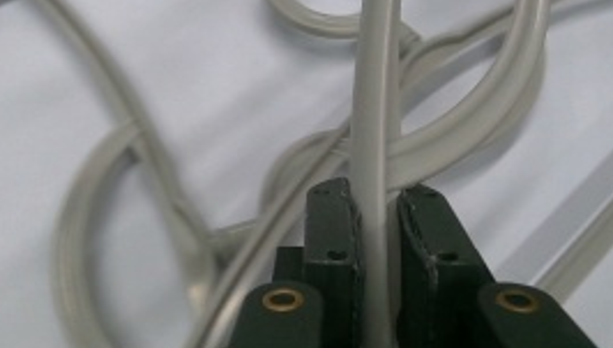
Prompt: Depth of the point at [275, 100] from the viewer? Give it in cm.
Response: 21.3

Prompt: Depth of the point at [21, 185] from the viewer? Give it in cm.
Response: 18.9

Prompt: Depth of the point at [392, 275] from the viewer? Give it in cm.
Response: 9.0

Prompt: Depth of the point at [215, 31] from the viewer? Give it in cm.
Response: 22.7

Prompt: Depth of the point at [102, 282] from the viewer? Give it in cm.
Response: 17.4

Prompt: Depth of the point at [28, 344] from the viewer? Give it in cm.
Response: 16.3

